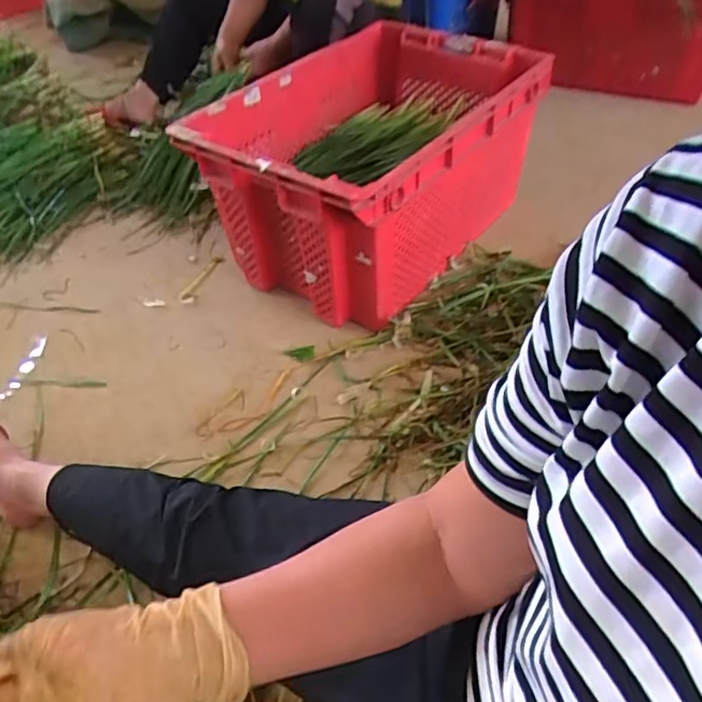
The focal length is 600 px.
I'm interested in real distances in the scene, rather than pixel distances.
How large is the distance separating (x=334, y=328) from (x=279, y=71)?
0.483 metres

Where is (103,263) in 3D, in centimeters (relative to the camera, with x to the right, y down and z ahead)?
(-51.2, -18.2, 124.1)

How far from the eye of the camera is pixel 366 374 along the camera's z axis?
0.997m

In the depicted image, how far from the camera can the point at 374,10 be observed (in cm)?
133.8

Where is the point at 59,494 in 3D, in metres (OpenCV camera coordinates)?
(-0.358, 0.177, 0.738)

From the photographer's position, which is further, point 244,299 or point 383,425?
point 244,299

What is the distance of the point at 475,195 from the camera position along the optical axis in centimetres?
113.8

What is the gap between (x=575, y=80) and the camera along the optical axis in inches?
60.52

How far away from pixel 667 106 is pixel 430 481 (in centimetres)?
143.9

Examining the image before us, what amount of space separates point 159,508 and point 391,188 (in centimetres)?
52.9

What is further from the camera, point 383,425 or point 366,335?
point 366,335

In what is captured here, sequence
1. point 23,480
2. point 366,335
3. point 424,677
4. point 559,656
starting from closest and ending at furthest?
point 559,656
point 424,677
point 23,480
point 366,335

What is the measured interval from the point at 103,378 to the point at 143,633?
0.760 metres

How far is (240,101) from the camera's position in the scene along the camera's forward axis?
1.105 meters

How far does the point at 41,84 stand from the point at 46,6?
33.18 inches

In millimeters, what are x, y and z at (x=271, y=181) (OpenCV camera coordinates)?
(-122, -261, 923)

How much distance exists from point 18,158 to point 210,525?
120.2 centimetres

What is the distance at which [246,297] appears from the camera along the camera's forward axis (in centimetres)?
115.4

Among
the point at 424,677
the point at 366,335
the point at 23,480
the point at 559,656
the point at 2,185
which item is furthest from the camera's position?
the point at 2,185

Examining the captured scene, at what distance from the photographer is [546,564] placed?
25.4 centimetres

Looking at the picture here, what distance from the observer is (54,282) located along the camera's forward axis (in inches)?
46.93

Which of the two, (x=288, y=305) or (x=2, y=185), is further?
(x=2, y=185)

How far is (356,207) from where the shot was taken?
83.7cm
